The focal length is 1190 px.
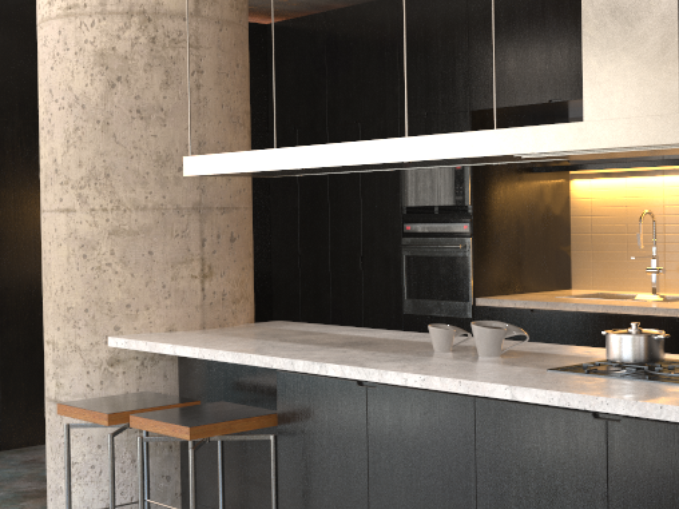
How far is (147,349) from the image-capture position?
5.47 metres

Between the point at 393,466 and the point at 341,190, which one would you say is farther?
the point at 341,190

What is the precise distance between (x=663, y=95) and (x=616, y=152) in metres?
0.30

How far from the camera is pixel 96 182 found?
5867mm

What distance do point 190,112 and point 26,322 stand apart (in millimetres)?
2835

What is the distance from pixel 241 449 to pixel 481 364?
1.62 m

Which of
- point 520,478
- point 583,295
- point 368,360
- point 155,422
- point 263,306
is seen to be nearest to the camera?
point 520,478

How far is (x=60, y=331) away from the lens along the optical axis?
6.02 metres

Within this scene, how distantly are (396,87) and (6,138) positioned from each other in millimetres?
2612

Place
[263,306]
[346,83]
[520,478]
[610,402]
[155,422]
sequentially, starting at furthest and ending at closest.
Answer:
[263,306] > [346,83] > [155,422] > [520,478] > [610,402]

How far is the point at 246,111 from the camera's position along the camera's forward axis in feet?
20.6

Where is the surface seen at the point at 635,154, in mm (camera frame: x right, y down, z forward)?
(1002, -340, 3942)

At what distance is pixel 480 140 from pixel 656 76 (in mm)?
720

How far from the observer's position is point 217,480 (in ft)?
18.6

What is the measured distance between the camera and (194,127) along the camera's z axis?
592cm

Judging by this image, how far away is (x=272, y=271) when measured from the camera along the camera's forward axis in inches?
369

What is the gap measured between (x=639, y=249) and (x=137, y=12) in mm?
3799

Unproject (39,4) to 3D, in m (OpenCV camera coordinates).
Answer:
(-1.51, -1.26, 6.11)

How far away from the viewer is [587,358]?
4.38 meters

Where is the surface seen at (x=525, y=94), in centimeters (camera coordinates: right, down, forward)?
(116, -100, 727)

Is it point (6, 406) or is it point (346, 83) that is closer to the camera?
point (6, 406)

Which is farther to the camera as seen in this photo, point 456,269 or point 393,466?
point 456,269

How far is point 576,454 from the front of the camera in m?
3.55
